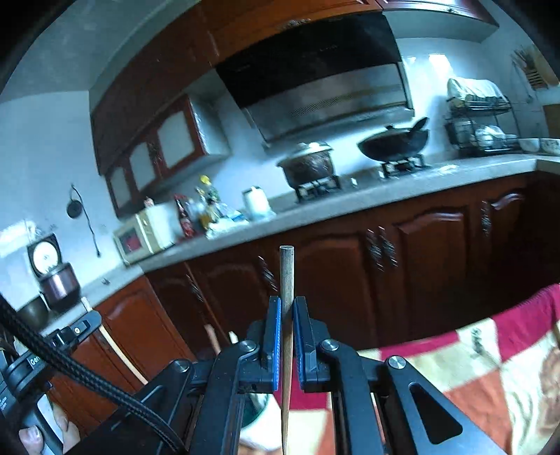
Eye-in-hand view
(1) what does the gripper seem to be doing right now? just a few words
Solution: holding a thin wooden stick upright
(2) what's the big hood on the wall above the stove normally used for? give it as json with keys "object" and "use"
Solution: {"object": "range hood", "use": "drawing away smoke, steam and cooking smells"}
(3) What's farther from the viewpoint: the lidded pot at (308, 165) or point (209, 214)?
Solution: point (209, 214)
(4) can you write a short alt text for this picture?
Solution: a black robot gripper with a thin wooden stick between its jaws in a kitchen with dark wood cabinets.
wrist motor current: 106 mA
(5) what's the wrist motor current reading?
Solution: the wrist motor current is 106 mA.
